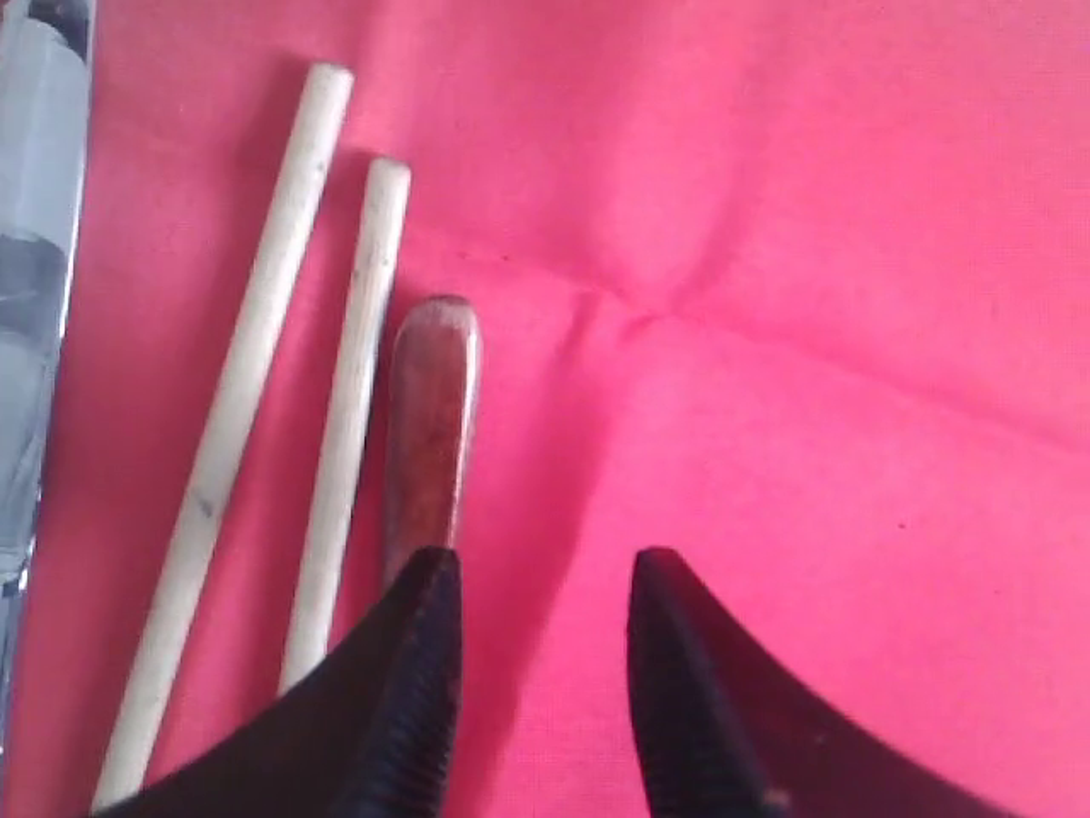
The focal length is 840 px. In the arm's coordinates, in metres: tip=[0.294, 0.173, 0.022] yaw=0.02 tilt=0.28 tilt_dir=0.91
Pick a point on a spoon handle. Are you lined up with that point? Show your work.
Spoon handle: pixel (430, 426)
Where the gripper would land: (513, 534)
Error right in the picture ≈ -0.015 m
Error up in the picture ≈ 0.021 m
Picture right, in the arm's axes = (cos(yaw), sin(yaw)) = (cos(0.02), sin(0.02)) = (1.000, 0.020)
Picture up, in the arm's axes = (-sin(yaw), cos(yaw)) = (-0.020, 1.000)
Move = error right × picture right + error up × picture up = -0.015 × (1.000, 0.020) + 0.021 × (-0.020, 1.000) = (-0.015, 0.021) m
Target = tip + move = (0.294, 0.173) + (-0.015, 0.021) = (0.279, 0.194) m
Distance to move = √((-0.015)² + 0.021²) = 0.026 m
Lined up (within 0.02 m)? 0.026 ≥ 0.02, so no
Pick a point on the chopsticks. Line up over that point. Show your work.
Chopsticks: pixel (349, 392)
Where the gripper would land: (513, 534)
Error right in the picture ≈ -0.028 m
Error up in the picture ≈ 0.027 m
Picture right, in the arm's axes = (cos(yaw), sin(yaw)) = (cos(0.02), sin(0.02)) = (1.000, 0.020)
Picture up, in the arm's axes = (-sin(yaw), cos(yaw)) = (-0.020, 1.000)
Move = error right × picture right + error up × picture up = -0.028 × (1.000, 0.020) + 0.027 × (-0.020, 1.000) = (-0.029, 0.026) m
Target = tip + move = (0.294, 0.173) + (-0.029, 0.026) = (0.265, 0.199) m
Distance to move = √((-0.029)² + 0.026²) = 0.039 m
Lined up before the move (within 0.02 m)? 0.039 ≥ 0.02, so no
